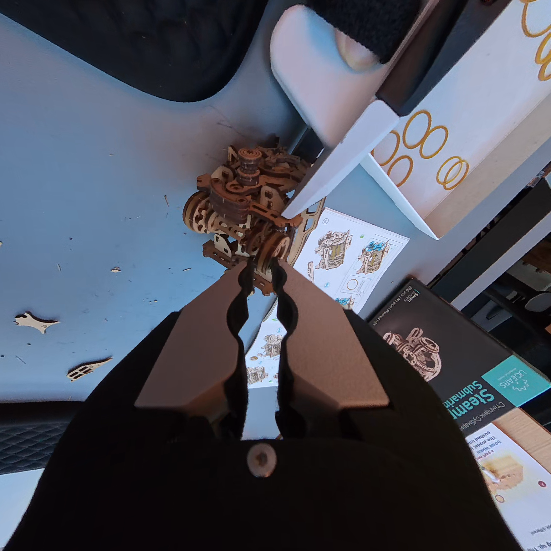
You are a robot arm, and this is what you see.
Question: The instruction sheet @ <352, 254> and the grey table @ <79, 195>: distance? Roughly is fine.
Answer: 26 cm

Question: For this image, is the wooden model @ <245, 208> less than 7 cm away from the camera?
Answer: nope

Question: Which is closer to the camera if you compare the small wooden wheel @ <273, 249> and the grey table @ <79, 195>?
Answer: the small wooden wheel

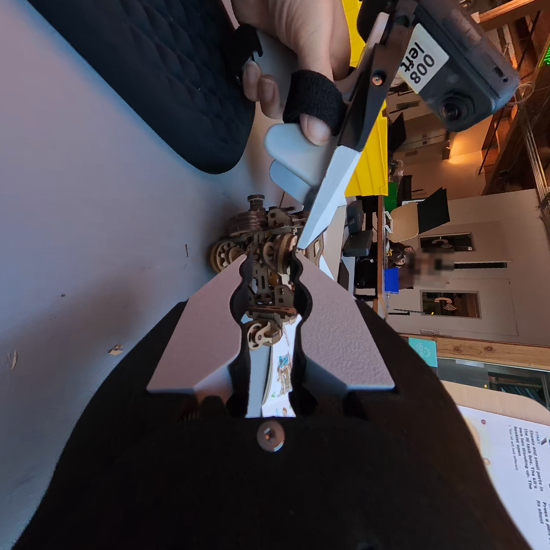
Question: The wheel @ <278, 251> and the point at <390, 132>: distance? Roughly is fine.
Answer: 267 cm

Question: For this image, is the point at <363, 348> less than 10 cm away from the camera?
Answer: yep

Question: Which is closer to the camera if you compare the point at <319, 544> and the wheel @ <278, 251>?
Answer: the point at <319, 544>

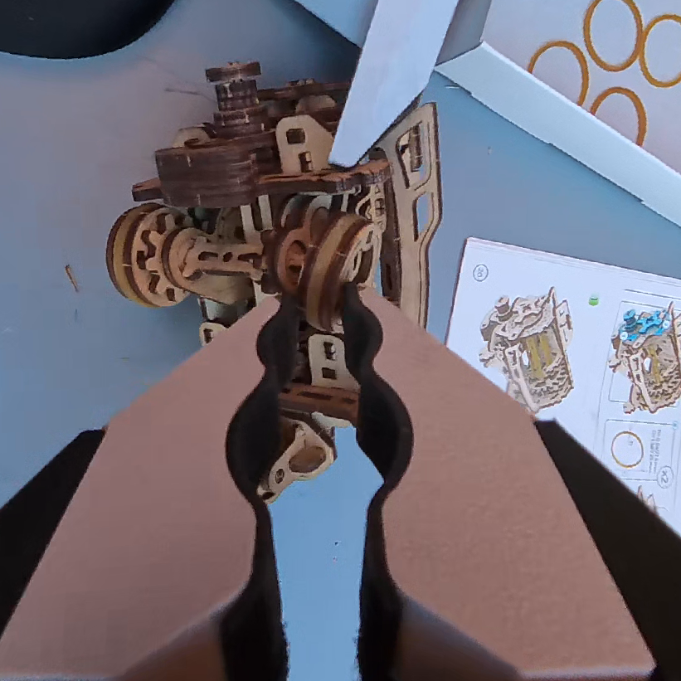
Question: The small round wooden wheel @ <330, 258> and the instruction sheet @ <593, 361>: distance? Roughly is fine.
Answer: 18 cm

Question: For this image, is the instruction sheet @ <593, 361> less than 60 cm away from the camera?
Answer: yep

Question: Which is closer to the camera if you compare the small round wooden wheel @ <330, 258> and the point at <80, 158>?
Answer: the small round wooden wheel @ <330, 258>

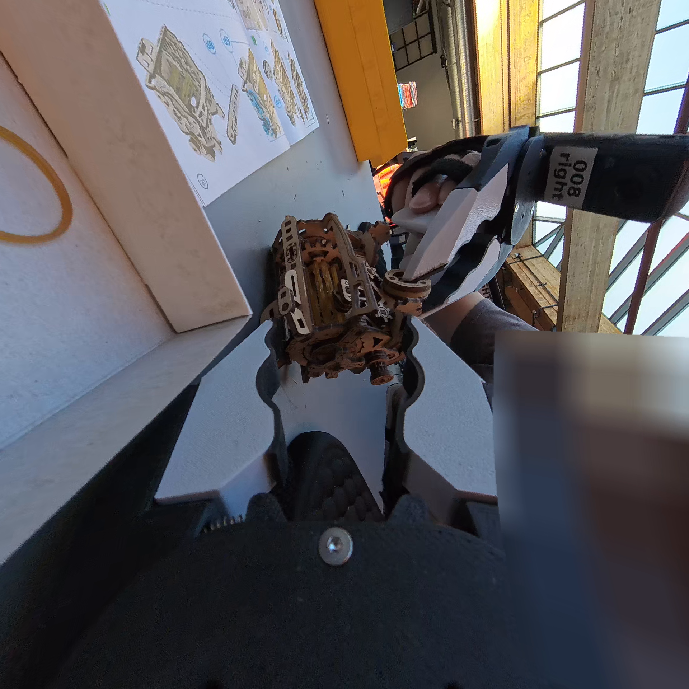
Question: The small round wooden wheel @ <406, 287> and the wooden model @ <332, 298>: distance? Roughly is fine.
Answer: 4 cm

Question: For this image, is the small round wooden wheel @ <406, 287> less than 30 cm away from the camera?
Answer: yep

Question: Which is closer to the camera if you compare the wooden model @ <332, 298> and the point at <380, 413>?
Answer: the wooden model @ <332, 298>

